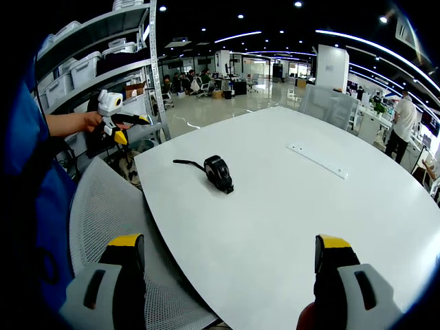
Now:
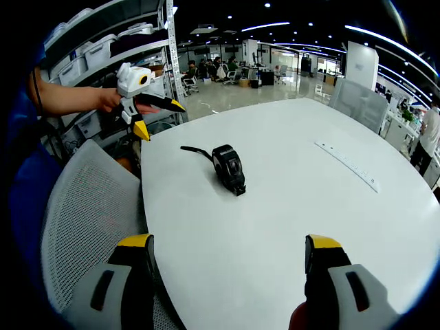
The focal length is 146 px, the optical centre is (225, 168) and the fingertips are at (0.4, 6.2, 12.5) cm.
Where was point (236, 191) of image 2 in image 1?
[226, 190]
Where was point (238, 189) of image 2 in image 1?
[228, 188]
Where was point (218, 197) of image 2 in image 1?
[213, 197]
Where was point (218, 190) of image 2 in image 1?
[212, 191]
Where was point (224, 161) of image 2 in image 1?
[215, 168]
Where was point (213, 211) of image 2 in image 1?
[211, 207]
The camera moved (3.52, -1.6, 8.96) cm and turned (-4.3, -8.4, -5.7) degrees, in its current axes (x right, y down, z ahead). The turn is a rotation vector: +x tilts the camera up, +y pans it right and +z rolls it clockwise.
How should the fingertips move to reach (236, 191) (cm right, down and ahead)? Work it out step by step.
Match in image 1: (226, 190)
Lens distortion: small
Corrected for the turn = (226, 190) rotated by (4.3, 8.4, 5.7) degrees = (246, 180)
Disparity in y = 180 - 191 = -11 px
Pixels from centre = 180 - 168 = 12 px
Depth = (focal length * move down - pixels from centre * move ahead) / disparity = (146 * (-1.6) - 12 * 8.96) / (-11) = (-233.6 - 107.52) / (-11) = -341.12 / (-11) = 31.0 cm
Right of the camera = (x - centre x) * depth / focal length = (236 - 225) * 31.0 / 146 = 2.3 cm
Down from the camera = (y - centre y) * depth / focal length = (191 - 168) * 31.0 / 146 = 4.9 cm
Offset = (right, down, depth) - fingertips = (2.3, 4.9, 31.0) - (0.4, 6.2, 12.5) = (1.9, -1.3, 18.5) cm
Between the fingers? no
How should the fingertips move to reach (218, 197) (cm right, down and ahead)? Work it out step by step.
Match in image 1: (213, 197)
Lens distortion: small
Corrected for the turn = (213, 197) rotated by (4.3, 8.4, 5.7) degrees = (232, 185)
Disparity in x = 232 - 218 = 14 px
Pixels from centre = 232 - 225 = 7 px
Depth = (focal length * move right - pixels from centre * move ahead) / disparity = (146 * 3.52 - 7 * 8.96) / 14 = (513.92 - 62.72) / 14 = 451.2 / 14 = 32.2 cm
Right of the camera = (x - centre x) * depth / focal length = (218 - 225) * 32.2 / 146 = -1.5 cm
Down from the camera = (y - centre y) * depth / focal length = (197 - 168) * 32.2 / 146 = 6.4 cm
Offset = (right, down, depth) - fingertips = (-1.5, 6.4, 32.2) - (0.4, 6.2, 12.5) = (-1.9, 0.2, 19.7) cm
Between the fingers? no
